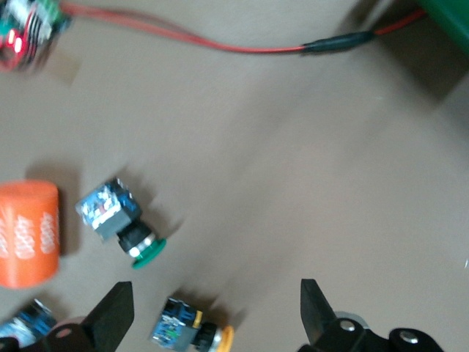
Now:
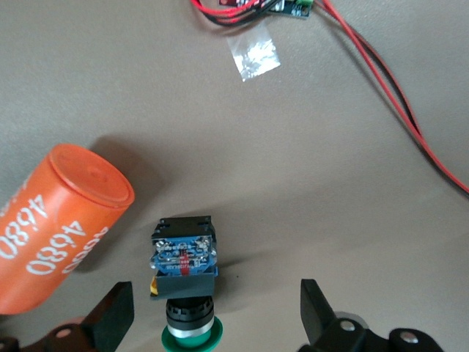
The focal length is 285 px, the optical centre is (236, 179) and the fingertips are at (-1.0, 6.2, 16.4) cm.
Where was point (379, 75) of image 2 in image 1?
[139, 23]
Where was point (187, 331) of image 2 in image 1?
[136, 249]
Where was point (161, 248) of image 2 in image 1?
[83, 209]
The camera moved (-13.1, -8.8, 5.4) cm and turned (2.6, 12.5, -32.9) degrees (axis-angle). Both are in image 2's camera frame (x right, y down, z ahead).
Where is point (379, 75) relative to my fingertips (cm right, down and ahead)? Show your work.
Match in image 1: (139, 23)
Lens distortion: small
With the camera's turn undone = (139, 23) rotated by (-2.6, -12.5, 32.9) degrees = (176, -16)
Disparity in x = 176 - 379 = -203 px
Pixels from centre = 176 - 236 = -60 px
Depth = (focal length · move right - pixels from centre · move ahead) / disparity = (285 · (-13.1) - (-60) · 5.4) / (-203) = (-3733.5 - (-324)) / (-203) = -3409.5 / (-203) = 16.8 cm
Right of the camera = (x - centre x) · depth / focal length = (379 - 236) · 16.8 / 285 = 8.4 cm
Down from the camera = (y - centre y) · depth / focal length = (75 - 179) · 16.8 / 285 = -6.1 cm
Offset = (right, down, depth) - fingertips = (8.4, -6.1, 16.8) - (-1.0, 6.2, 16.4) = (9.4, -12.3, 0.4) cm
Would closing now pinch that exact spot? no
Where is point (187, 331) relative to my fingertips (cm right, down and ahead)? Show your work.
Match in image 1: (136, 249)
Lens distortion: small
With the camera's turn undone = (136, 249) rotated by (-2.6, -12.5, 32.9) degrees = (31, 178)
Disparity in x = 31 - 187 = -156 px
Pixels from centre = 31 - 236 = -205 px
Depth = (focal length · move right - pixels from centre · move ahead) / disparity = (285 · (-13.1) - (-205) · 5.4) / (-156) = (-3733.5 - (-1107)) / (-156) = -2626.5 / (-156) = 16.8 cm
Right of the camera ≈ -3.0 cm
Down from the camera ≈ 9.1 cm
Offset = (right, down, depth) - fingertips = (-3.0, 9.1, 16.8) - (-1.0, 6.2, 16.4) = (-2.0, 2.9, 0.4) cm
Would closing now pinch that exact spot? no
